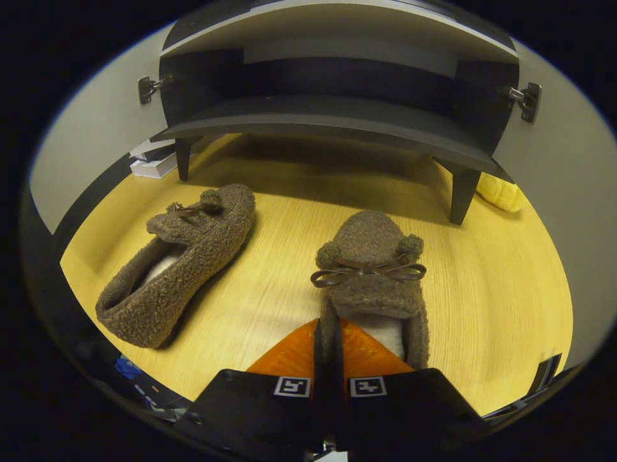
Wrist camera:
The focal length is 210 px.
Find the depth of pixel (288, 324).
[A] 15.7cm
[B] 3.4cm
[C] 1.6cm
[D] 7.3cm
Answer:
[A]
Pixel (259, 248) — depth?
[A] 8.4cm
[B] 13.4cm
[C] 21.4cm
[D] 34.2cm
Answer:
[C]
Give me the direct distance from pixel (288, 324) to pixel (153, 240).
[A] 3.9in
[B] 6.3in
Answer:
[B]
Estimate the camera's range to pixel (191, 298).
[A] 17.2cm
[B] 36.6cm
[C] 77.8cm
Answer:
[A]
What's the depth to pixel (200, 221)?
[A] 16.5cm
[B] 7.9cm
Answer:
[A]
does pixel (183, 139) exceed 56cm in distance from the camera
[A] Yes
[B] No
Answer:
[B]
